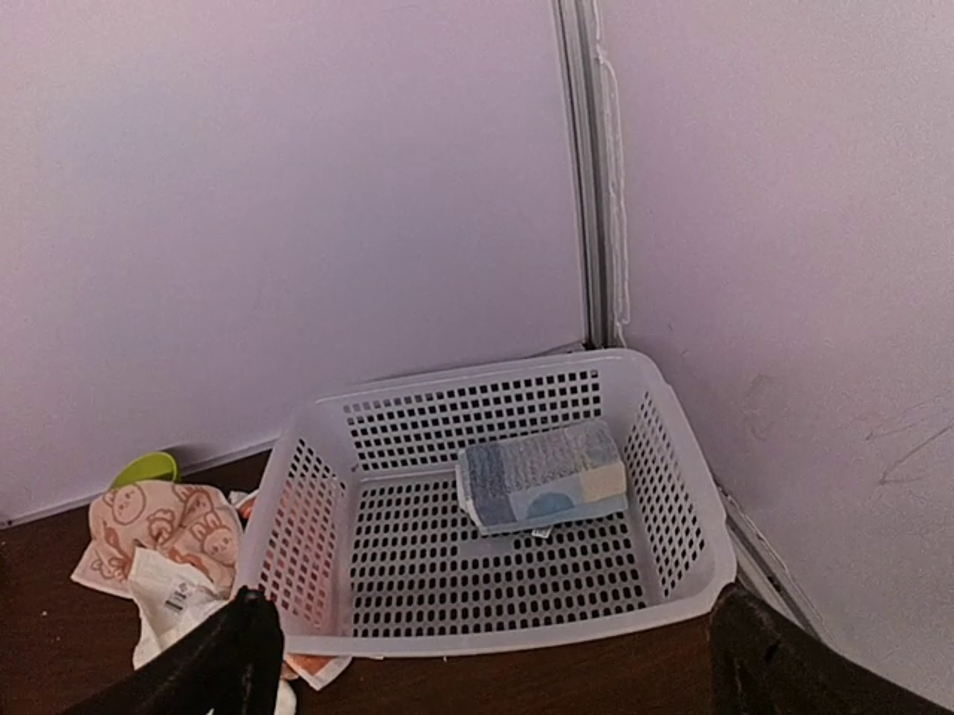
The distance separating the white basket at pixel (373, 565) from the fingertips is 15 inches.
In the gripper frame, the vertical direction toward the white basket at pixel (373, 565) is down.
